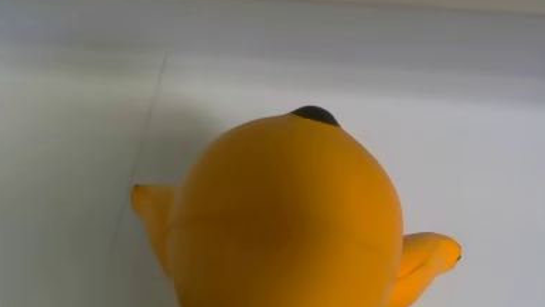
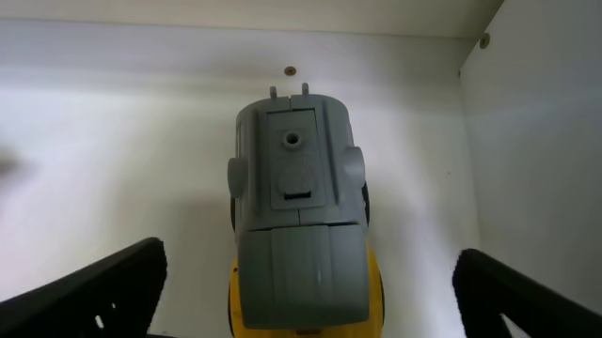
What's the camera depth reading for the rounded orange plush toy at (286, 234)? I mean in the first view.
About 6.9 centimetres.

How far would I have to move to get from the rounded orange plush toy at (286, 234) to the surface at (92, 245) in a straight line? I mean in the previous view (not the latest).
About 15.4 centimetres.

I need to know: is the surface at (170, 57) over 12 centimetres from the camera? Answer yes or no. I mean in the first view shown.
Yes.

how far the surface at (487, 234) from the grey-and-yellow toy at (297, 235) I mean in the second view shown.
About 11.5 centimetres.

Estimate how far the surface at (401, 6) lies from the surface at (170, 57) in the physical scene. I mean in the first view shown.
About 13.1 centimetres.

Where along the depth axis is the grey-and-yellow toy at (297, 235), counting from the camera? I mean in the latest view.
About 9.0 centimetres.

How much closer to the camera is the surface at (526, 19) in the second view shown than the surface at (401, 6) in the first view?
12.4 centimetres.

